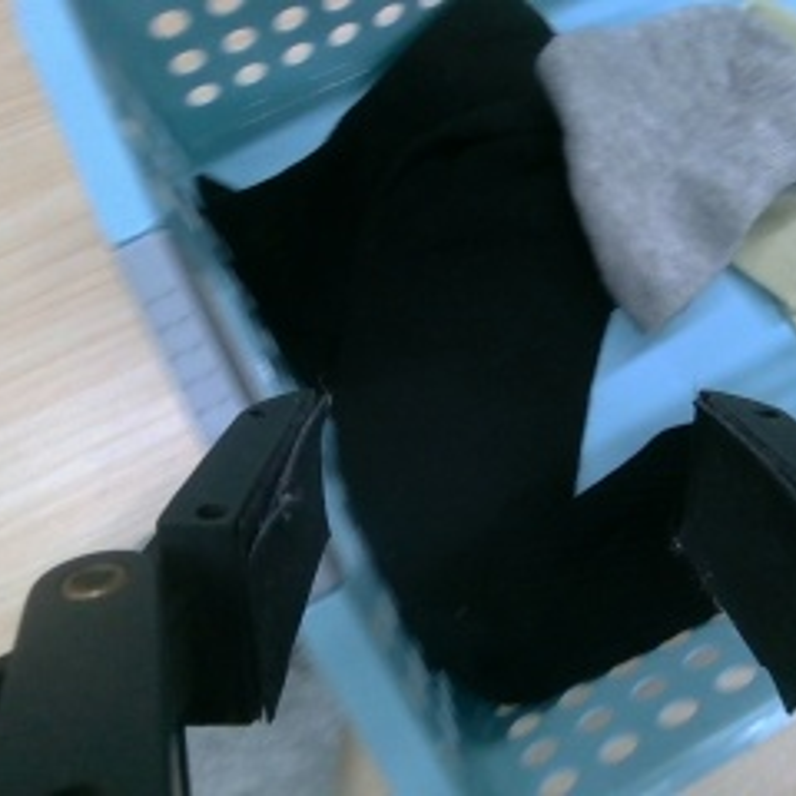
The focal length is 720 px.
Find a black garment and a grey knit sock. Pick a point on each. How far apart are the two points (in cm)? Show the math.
Black garment: pixel (416, 260), depth ≈ 21.2 cm
Grey knit sock: pixel (684, 91), depth ≈ 21.6 cm
Gap across the image ≈ 9.6 cm
Depth gap = 21.6 − 21.2 = 0.4 cm
Straight-line distance = √(gap across the image² + depth gap²) = √(9.6² + 0.4²) = 9.6 cm
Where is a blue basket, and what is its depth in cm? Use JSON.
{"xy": [210, 84], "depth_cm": 20.2}
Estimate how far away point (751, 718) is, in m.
0.141
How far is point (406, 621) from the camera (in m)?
0.172
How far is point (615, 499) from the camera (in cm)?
22.0
